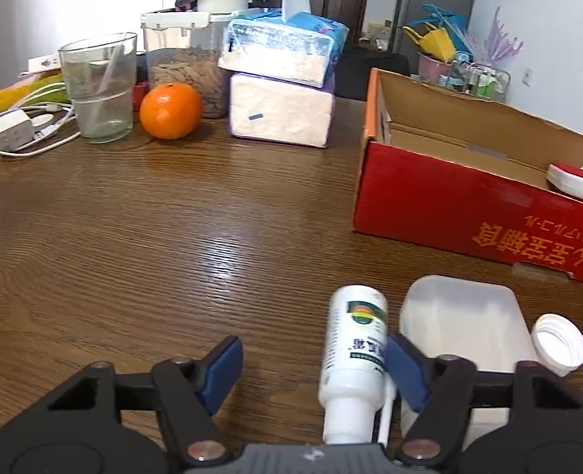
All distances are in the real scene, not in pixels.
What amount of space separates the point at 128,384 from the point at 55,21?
337.0 cm

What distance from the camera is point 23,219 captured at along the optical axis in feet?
0.79

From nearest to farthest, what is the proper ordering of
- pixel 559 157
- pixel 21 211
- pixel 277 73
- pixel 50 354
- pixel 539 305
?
1. pixel 50 354
2. pixel 539 305
3. pixel 21 211
4. pixel 277 73
5. pixel 559 157

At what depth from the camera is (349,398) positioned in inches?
5.30

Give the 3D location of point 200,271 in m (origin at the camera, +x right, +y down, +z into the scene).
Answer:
(-0.055, 0.020, 0.217)

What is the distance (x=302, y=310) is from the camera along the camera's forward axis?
20.1cm

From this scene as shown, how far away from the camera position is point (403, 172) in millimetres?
216

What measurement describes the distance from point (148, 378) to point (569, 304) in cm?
27.7

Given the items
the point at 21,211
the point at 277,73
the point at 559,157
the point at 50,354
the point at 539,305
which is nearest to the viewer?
the point at 50,354

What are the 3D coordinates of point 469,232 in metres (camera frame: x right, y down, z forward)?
(0.121, -0.004, 0.233)

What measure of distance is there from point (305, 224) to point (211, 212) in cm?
6.8

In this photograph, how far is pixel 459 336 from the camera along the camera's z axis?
0.467ft

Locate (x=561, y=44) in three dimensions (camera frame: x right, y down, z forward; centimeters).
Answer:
(113.9, -85.6, 111.0)

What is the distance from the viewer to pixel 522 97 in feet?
4.80

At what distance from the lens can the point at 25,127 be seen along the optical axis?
1.079ft

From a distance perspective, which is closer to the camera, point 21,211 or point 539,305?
point 539,305

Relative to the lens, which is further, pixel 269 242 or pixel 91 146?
pixel 91 146

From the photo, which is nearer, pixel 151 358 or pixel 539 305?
pixel 151 358

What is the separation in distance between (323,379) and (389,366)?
0.03 metres

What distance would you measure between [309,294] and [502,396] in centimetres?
13.7

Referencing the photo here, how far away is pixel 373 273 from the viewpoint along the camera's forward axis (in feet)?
0.75

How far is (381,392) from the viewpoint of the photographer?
13.6 cm

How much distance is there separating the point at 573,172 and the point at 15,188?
1.784 ft
